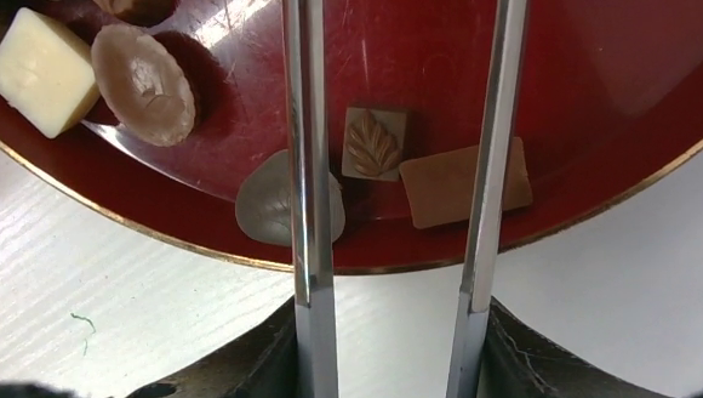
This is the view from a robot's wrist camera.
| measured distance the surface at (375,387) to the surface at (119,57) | 139 millimeters |
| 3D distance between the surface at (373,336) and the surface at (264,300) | 42 millimeters |
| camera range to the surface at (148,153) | 181 millimeters |
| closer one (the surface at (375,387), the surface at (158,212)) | the surface at (158,212) |
